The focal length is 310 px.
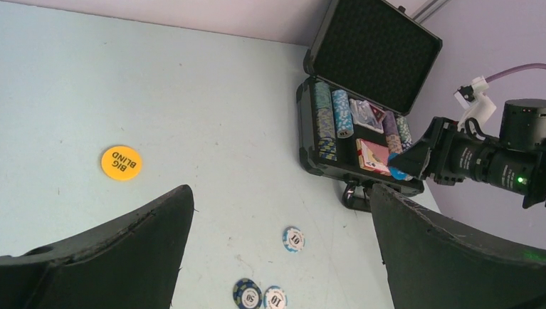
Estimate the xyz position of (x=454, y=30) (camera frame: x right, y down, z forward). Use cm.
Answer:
(46.9, -32.1, 76.5)

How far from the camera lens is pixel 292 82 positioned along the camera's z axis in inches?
27.33

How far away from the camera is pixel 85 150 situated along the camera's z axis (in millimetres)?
412

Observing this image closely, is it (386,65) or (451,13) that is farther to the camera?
(451,13)

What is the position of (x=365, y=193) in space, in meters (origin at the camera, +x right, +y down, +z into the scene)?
(0.194, 0.081, 0.633)

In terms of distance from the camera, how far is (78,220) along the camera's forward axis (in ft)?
1.232

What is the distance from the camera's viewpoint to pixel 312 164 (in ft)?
1.859

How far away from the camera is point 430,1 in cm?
78.6

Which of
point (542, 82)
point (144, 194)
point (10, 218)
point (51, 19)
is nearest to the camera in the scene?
point (10, 218)

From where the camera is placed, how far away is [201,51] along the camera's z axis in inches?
23.29

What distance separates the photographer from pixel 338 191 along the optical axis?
0.627 meters

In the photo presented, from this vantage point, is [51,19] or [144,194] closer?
[144,194]

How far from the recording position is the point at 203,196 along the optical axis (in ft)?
1.547

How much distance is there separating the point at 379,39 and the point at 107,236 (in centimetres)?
72.3

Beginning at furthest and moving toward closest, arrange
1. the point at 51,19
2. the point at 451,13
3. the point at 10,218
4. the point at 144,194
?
the point at 451,13 > the point at 51,19 > the point at 144,194 > the point at 10,218

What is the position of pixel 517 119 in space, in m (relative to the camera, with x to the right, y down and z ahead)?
(0.300, -0.042, 0.360)

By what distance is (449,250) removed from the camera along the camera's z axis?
0.077 m

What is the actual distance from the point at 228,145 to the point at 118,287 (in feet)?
1.491

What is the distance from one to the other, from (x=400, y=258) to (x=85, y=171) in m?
0.411

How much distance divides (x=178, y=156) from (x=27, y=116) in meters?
0.191

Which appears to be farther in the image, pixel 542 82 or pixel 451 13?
pixel 451 13

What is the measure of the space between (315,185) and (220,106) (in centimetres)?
23.7

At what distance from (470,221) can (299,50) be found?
63.0 centimetres
